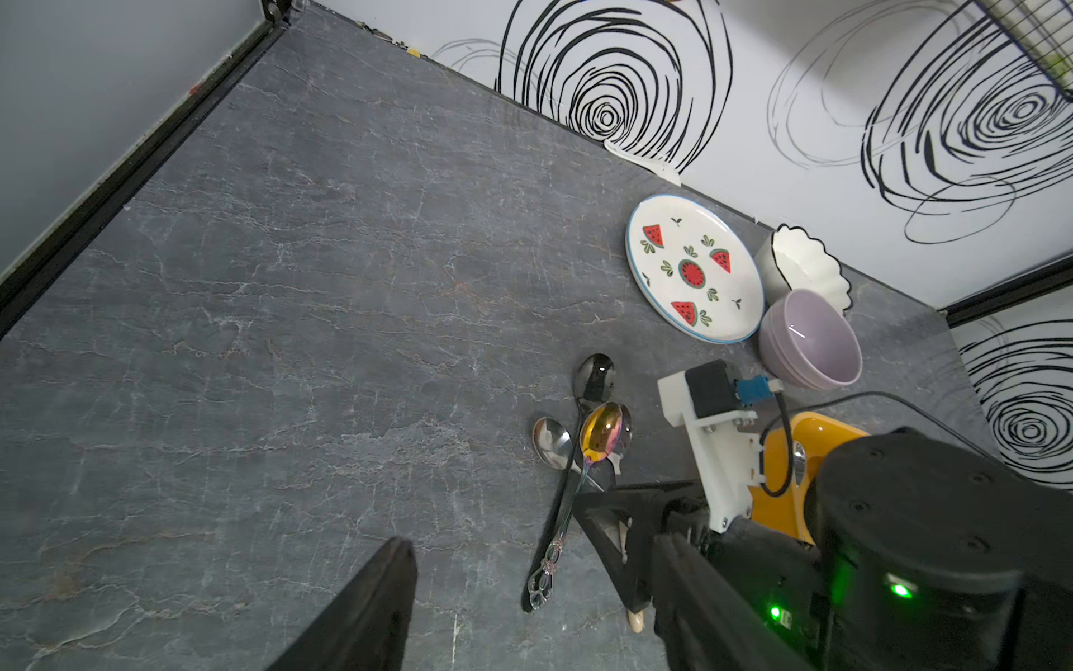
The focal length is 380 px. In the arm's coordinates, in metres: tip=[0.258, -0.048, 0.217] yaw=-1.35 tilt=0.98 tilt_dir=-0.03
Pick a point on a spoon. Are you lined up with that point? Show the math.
Spoon: pixel (601, 429)
Where the gripper would land if lowered vertically: (430, 545)
Error right in the image ≈ 0.136 m
Error up in the image ≈ 0.086 m
Image right, in the arm's axes = (cos(yaw), sin(yaw)) = (cos(-1.35), sin(-1.35)) = (0.219, -0.976)
Image up, in the arm's axes = (-sin(yaw), cos(yaw)) = (0.976, 0.219)
Move = error right × image right + error up × image up = 0.136 × (0.219, -0.976) + 0.086 × (0.976, 0.219) = (0.114, -0.114) m
Goal = tip + move = (0.258, -0.048) + (0.114, -0.114) = (0.372, -0.162) m
Length of the move = √(0.114² + (-0.114)²) = 0.161 m
Lined up (within 0.02 m)? 0.161 ≥ 0.02, so no
